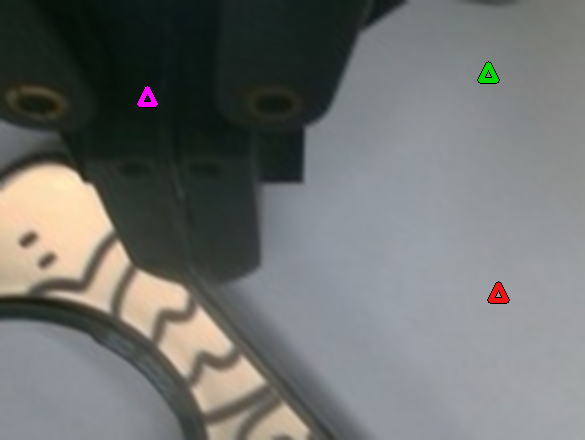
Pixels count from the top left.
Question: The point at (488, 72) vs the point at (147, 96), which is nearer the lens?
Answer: point at (147, 96)

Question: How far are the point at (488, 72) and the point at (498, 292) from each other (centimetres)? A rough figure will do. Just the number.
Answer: 4

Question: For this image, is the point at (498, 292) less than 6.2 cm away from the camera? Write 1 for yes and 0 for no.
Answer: 0

